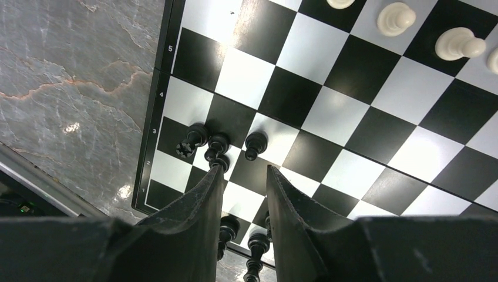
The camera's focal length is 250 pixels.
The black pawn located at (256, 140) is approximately 1.4cm in width.
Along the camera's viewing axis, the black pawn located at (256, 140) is 17.7cm out.
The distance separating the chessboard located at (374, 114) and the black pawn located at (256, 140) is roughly 7.7cm.
